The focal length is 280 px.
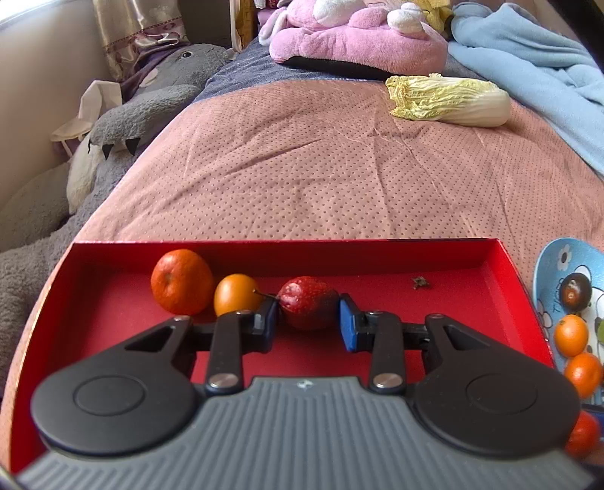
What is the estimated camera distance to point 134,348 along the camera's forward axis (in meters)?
0.072

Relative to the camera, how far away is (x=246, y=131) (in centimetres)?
31.1

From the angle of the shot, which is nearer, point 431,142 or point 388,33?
point 431,142

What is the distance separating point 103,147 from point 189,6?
0.976 m

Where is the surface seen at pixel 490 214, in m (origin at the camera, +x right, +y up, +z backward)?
(0.187, 0.018, -0.241)

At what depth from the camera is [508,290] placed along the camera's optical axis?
0.533 feet

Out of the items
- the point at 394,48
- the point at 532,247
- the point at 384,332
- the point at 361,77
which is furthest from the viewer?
the point at 361,77

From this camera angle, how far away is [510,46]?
508mm

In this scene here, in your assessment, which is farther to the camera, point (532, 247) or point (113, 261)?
point (532, 247)

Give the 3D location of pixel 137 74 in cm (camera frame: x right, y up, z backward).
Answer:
(-69.6, 64.8, -86.7)

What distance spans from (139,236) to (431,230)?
0.826ft

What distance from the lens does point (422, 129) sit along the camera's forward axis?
0.337m

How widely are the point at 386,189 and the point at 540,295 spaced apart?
177 millimetres

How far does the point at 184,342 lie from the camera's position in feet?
0.255

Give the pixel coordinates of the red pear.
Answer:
(308,301)

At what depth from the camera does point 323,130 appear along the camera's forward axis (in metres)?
0.325

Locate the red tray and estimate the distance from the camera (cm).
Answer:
(377, 259), 18.5 cm

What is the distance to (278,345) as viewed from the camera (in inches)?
6.15

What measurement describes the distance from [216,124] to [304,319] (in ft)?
0.909
